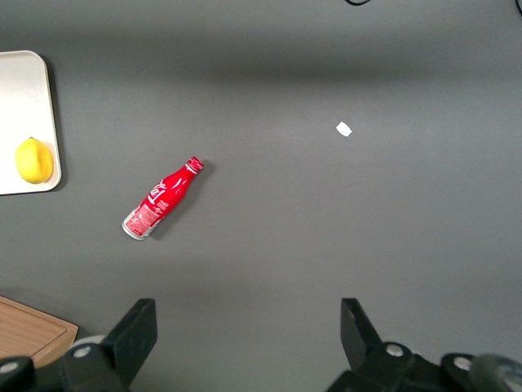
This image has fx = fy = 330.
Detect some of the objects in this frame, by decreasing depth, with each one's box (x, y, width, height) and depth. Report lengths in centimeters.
1. small white paper piece: [336, 122, 16, 14]; 57.4 cm
2. red coca-cola bottle: [122, 157, 82, 83]; 54.3 cm

